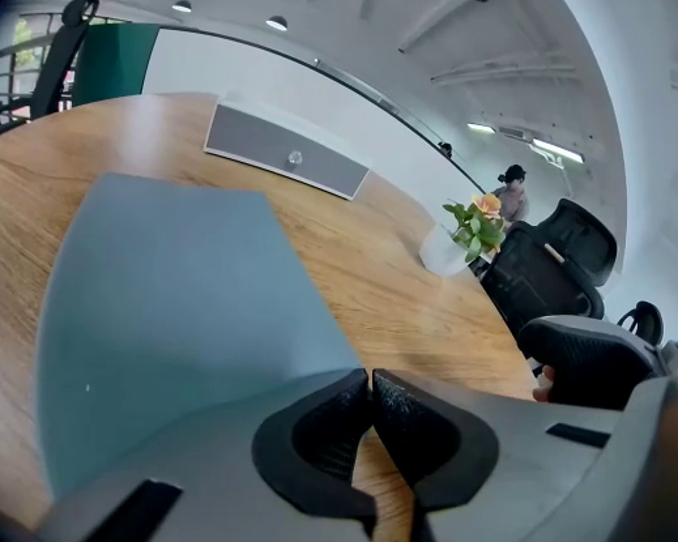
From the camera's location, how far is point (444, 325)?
0.223 metres

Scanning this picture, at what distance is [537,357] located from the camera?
84 millimetres

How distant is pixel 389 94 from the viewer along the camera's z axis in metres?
3.896

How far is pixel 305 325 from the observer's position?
0.133 meters

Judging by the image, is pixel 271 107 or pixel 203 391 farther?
pixel 271 107

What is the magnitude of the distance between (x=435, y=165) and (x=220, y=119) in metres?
0.838

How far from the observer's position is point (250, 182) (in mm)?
230

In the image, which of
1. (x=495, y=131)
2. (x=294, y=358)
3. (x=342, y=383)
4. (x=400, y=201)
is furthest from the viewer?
(x=495, y=131)

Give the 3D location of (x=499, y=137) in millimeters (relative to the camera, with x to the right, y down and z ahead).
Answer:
(3987, -3529, 3501)

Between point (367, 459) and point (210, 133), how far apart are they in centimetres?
36.3

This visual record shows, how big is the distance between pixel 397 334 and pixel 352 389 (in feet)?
0.323

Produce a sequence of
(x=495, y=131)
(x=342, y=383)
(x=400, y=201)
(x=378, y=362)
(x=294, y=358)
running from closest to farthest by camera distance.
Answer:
1. (x=342, y=383)
2. (x=294, y=358)
3. (x=378, y=362)
4. (x=400, y=201)
5. (x=495, y=131)

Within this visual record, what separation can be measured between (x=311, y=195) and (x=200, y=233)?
0.600ft

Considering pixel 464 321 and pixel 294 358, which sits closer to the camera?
pixel 294 358

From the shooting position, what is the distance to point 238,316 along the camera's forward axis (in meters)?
0.122

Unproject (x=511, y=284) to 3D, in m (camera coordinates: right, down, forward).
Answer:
(0.716, 0.052, 0.638)

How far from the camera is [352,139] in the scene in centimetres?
69.7

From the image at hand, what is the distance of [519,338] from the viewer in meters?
0.090

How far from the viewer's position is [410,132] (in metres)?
0.665

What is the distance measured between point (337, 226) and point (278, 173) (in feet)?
0.416

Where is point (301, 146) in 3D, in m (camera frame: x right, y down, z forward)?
(-0.058, -0.178, 0.259)

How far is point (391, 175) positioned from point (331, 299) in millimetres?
799

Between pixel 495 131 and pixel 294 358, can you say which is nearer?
pixel 294 358
